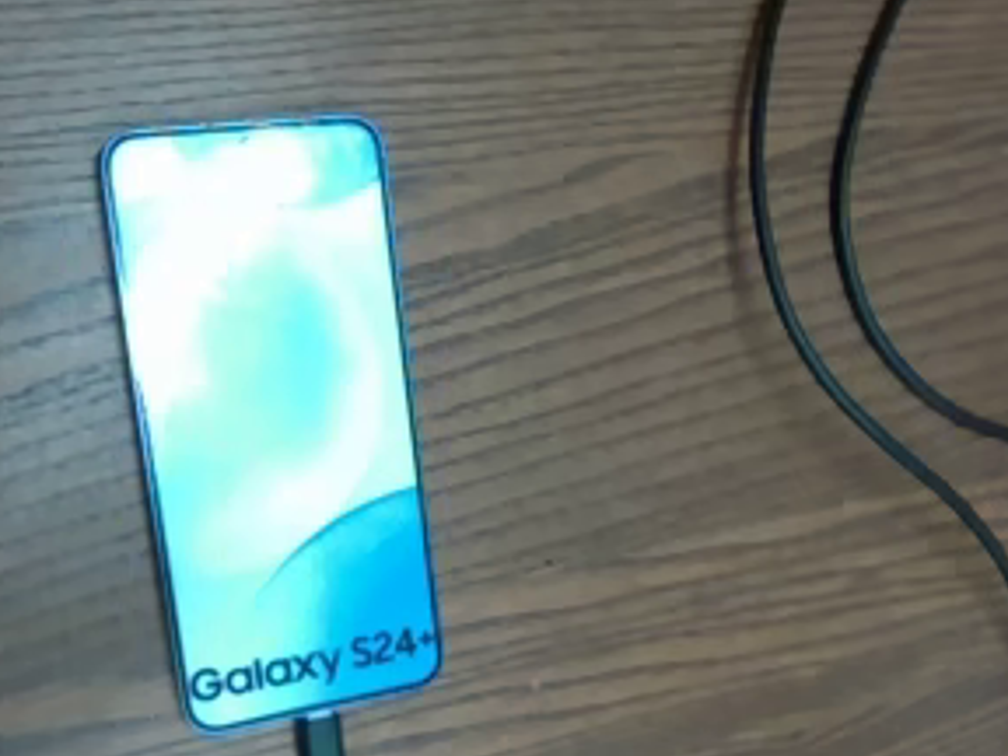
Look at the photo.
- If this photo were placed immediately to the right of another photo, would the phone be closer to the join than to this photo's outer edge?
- Yes.
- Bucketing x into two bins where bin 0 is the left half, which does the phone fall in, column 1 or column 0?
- Column 0.
